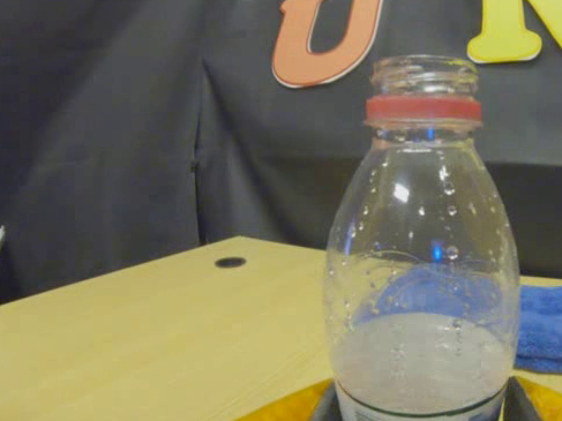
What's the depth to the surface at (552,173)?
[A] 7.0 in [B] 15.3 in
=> B
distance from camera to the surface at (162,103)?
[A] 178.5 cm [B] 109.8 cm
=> B
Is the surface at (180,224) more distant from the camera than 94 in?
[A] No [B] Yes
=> A
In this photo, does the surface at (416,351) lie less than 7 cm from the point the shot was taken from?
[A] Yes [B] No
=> B
